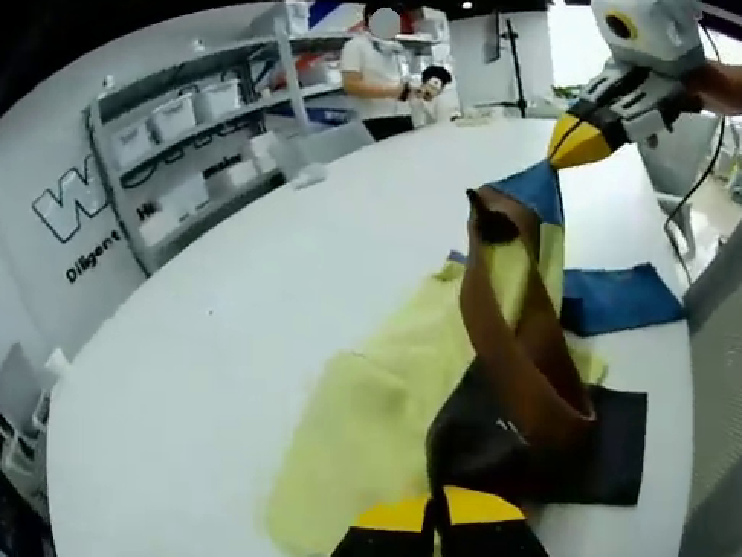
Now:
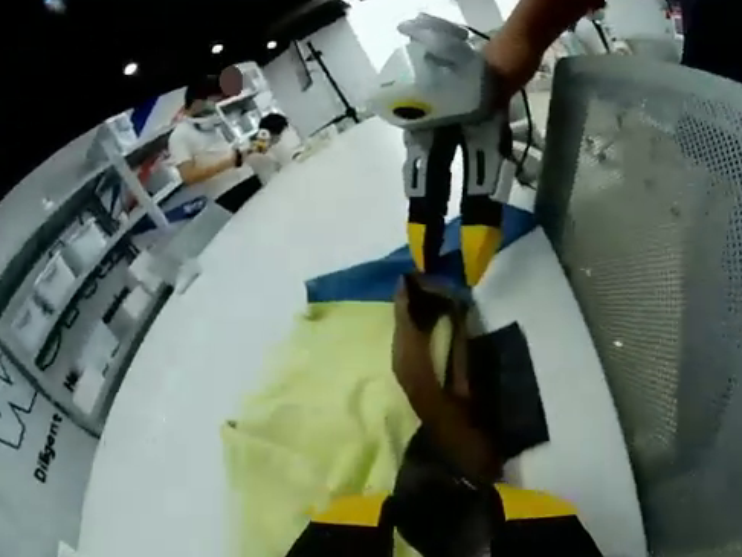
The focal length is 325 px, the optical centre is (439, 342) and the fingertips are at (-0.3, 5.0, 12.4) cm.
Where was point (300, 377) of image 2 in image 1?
[426, 333]
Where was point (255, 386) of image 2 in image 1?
[371, 328]
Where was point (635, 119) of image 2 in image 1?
out of view
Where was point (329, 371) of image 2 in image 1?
[452, 335]
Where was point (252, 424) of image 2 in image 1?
[376, 362]
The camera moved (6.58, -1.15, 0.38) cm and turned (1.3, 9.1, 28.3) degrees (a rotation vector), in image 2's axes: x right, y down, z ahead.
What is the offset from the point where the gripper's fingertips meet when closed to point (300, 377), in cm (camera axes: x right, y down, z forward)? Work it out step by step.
Same point in image 1: (426, 333)
Lens distortion: too large to triangulate
Depth by eye ≈ 25.0 cm
Right of the camera ≈ -11.5 cm
Down from the camera ≈ 2.9 cm
Offset = (right, down, depth) - fingertips = (-11.5, 2.9, 25.0) - (-0.3, 5.0, 12.4) = (-11.2, -2.1, 12.6) cm
Between the fingers? no
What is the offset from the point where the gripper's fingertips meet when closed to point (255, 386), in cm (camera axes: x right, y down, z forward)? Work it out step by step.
Same point in image 1: (371, 328)
Lens distortion: too large to triangulate
Depth by eye ≈ 30.4 cm
Right of the camera ≈ -19.6 cm
Down from the camera ≈ 4.7 cm
Offset = (right, down, depth) - fingertips = (-19.6, 4.7, 30.4) - (-0.3, 5.0, 12.4) = (-19.3, -0.3, 18.0) cm
Between the fingers? no
